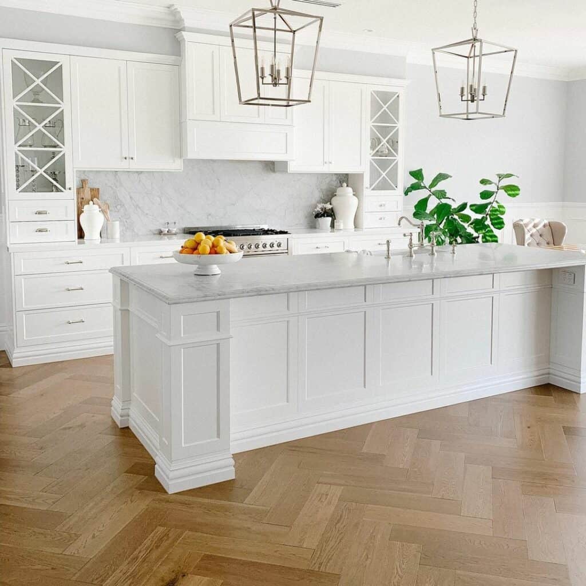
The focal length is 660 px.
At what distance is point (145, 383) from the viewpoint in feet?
11.4

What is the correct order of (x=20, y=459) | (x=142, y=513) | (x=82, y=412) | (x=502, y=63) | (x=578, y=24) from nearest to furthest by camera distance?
(x=142, y=513), (x=20, y=459), (x=82, y=412), (x=578, y=24), (x=502, y=63)

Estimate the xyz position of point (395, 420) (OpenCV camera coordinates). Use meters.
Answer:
(0.60, 0.74, 3.85)

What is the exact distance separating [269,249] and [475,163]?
11.1ft

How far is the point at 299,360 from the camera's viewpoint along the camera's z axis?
11.5 feet

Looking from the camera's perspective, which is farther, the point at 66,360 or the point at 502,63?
the point at 502,63

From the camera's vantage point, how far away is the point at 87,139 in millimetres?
5355

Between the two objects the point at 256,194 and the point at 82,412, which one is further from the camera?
the point at 256,194

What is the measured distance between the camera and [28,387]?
4.50 meters

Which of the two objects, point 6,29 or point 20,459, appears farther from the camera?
point 6,29

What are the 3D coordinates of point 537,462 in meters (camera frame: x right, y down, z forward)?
(1.22, 0.85, 3.30)

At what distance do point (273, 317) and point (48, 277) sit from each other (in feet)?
8.06

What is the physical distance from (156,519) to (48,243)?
313 centimetres

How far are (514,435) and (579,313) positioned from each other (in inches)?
45.7

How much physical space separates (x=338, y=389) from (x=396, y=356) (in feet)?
1.44

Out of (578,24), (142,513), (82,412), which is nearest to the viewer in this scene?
(142,513)

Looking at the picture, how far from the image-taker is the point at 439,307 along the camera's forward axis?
4012mm

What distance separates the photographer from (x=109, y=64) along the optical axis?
17.6 ft

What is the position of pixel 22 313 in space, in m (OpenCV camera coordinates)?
(-2.05, 0.15, 5.02)

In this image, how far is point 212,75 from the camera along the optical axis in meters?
5.71

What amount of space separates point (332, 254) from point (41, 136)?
8.28ft

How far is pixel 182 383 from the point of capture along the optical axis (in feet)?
9.80

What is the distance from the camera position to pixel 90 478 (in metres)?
3.10
